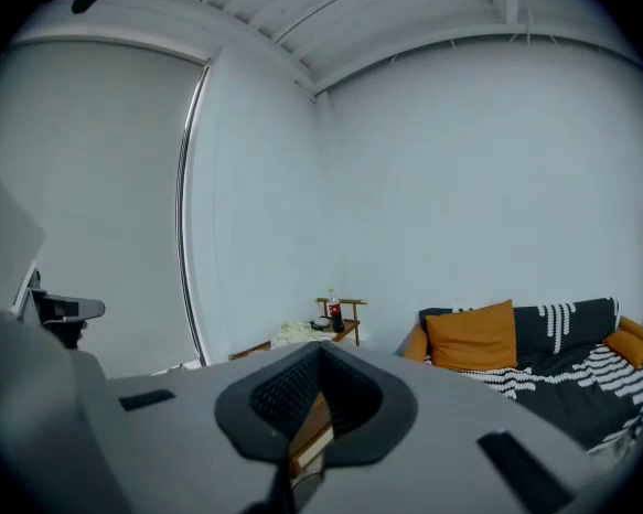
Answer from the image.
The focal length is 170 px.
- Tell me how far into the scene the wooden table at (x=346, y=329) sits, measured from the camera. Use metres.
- 0.860 metres
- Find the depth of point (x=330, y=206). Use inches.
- 54.3 inches
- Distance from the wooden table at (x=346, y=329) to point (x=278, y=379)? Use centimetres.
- 87.8 centimetres
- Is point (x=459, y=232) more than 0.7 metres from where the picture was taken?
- yes
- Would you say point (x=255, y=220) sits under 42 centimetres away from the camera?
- no
